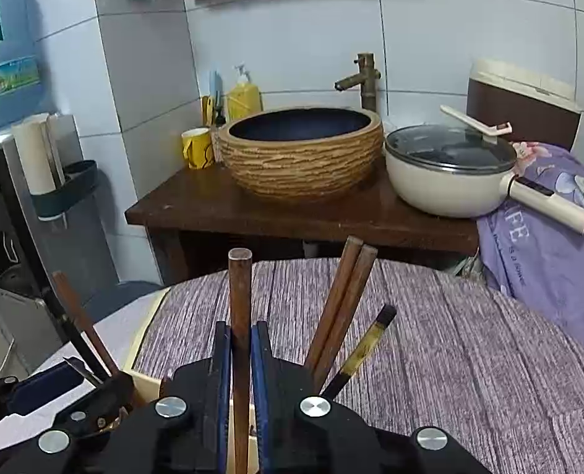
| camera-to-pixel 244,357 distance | 12.3 cm |
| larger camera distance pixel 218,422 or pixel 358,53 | Pixel 358,53 |
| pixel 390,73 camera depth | 97.9 cm |
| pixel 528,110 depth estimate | 69.9 cm |
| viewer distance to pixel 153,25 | 88.1 cm |
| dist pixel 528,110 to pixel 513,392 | 63.0 cm |
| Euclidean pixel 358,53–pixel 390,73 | 10.4 cm |
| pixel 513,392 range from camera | 35.6 cm |
